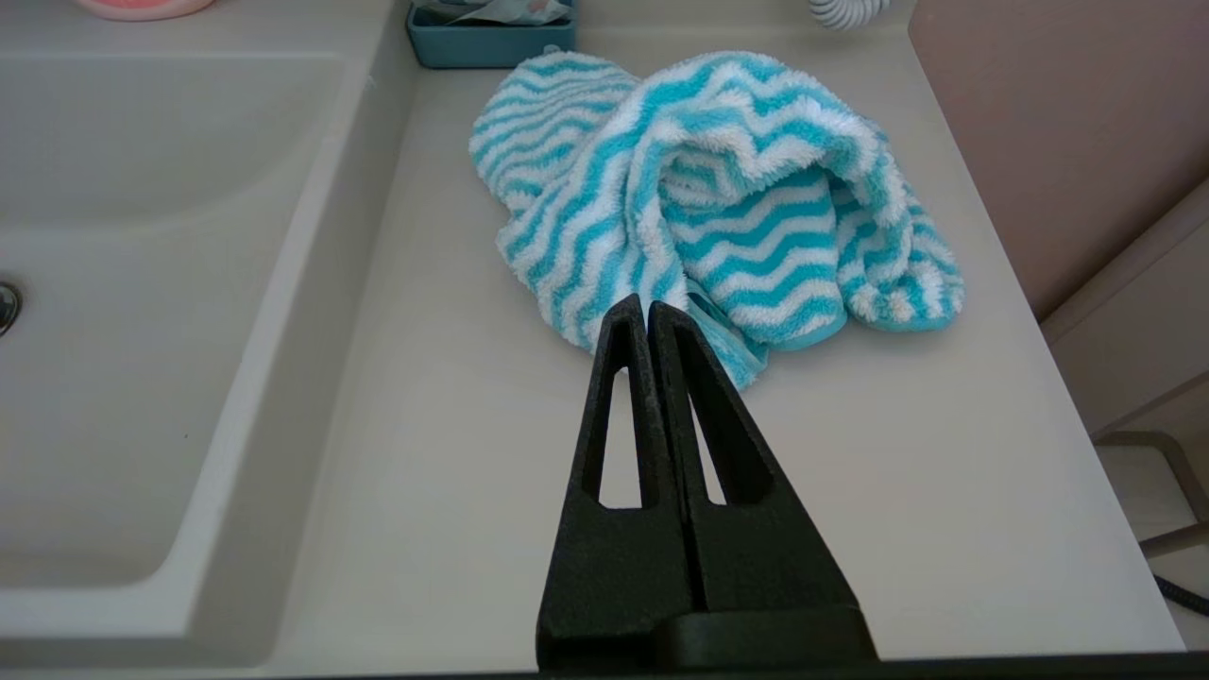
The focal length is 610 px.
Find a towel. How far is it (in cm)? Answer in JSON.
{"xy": [718, 190], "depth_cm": 27.0}
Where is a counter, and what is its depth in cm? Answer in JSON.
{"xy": [453, 472], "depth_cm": 28.4}
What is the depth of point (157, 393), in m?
0.352
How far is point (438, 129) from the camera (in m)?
0.394
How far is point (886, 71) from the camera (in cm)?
41.8
